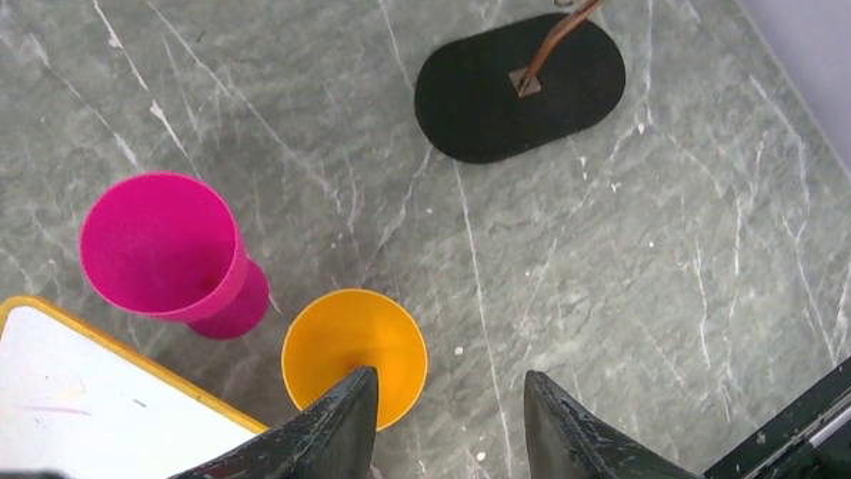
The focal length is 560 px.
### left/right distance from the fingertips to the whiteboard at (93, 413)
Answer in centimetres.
22.4 cm to the left.

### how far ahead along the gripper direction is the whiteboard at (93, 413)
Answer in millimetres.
86 mm.

